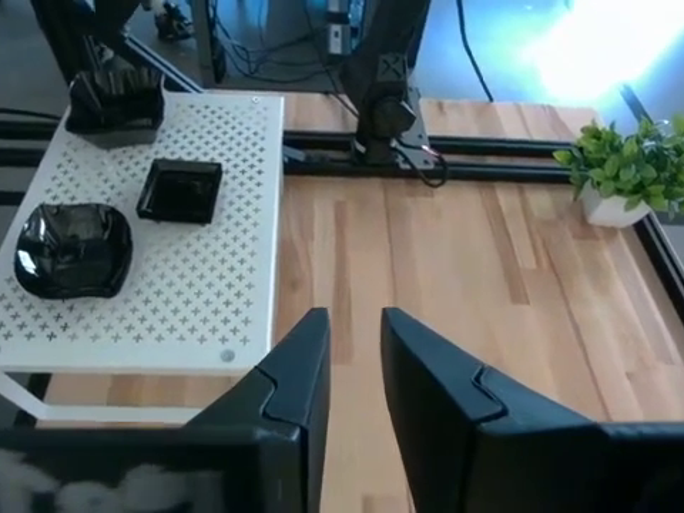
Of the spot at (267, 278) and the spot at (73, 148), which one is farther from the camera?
the spot at (73, 148)

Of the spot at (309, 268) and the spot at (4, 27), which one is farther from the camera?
the spot at (4, 27)

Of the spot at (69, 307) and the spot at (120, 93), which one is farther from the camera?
the spot at (120, 93)

